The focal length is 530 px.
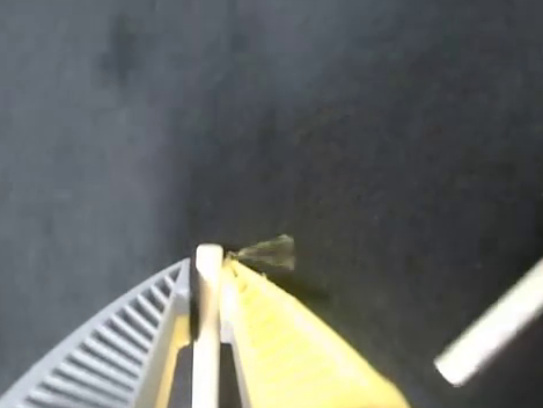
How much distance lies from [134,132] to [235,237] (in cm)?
3.3

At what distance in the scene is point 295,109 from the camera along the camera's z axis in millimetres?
113

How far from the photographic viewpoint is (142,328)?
4.03 inches

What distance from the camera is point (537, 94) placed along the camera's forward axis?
0.367 ft

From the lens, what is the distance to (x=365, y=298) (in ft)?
0.41

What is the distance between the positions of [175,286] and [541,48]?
0.293 ft

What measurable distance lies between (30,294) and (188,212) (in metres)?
0.05

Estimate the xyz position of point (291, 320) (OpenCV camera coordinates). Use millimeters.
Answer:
(4, 24, 108)

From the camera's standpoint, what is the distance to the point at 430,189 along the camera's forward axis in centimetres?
11.8

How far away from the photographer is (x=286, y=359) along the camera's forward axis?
99mm

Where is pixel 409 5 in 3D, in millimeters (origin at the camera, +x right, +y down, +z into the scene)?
(27, -39, 107)

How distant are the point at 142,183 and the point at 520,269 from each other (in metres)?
0.09

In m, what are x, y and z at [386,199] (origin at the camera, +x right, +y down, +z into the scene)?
(0.025, -0.001, 0.119)

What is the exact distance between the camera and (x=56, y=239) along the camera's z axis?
0.12 metres

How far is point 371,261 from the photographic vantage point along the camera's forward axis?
12.4cm

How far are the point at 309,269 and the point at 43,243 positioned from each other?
63 mm

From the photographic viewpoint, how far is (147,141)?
0.11m

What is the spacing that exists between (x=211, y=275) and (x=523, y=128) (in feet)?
0.24
